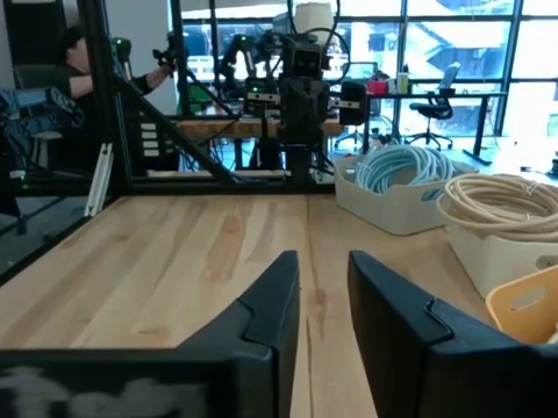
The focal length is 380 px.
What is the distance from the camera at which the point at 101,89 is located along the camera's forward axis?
690 mm

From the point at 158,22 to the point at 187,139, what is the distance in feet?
9.53

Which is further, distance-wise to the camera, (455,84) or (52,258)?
(455,84)

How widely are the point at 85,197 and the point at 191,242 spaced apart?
0.33 m

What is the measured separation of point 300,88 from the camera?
567 millimetres

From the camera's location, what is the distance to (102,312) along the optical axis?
1.322ft

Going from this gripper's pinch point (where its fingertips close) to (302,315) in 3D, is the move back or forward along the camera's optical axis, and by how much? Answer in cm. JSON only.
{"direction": "forward", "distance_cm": 28.0}

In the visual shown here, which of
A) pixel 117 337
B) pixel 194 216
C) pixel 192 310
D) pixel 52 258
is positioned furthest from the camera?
pixel 194 216

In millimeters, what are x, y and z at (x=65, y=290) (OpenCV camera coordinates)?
(-247, 95, 448)

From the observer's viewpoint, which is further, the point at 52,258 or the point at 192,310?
the point at 52,258

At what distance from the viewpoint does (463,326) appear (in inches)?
2.50

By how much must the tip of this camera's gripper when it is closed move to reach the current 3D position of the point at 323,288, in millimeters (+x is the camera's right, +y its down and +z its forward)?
(36, 73, 326)

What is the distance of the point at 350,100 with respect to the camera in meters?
0.58

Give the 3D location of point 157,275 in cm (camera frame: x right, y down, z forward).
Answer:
(-14.9, 8.2, 47.2)

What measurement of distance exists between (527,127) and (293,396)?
15.410 ft

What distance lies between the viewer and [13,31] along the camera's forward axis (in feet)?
8.70

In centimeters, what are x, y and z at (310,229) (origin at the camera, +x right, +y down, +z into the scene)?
(5.1, 3.2, 59.4)

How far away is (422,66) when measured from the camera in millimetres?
4027

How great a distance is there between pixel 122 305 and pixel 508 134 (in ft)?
15.20

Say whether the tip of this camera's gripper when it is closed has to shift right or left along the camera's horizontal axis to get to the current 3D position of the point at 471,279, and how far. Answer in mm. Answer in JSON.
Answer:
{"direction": "right", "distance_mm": 213}

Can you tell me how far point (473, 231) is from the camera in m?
0.41

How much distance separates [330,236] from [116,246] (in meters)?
0.31

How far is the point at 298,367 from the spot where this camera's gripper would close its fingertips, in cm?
24.2

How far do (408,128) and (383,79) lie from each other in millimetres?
609

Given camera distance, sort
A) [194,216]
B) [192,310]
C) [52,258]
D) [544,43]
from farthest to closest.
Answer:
[544,43] > [194,216] > [52,258] > [192,310]

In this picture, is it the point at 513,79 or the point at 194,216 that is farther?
the point at 513,79

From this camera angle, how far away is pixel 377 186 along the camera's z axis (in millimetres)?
659
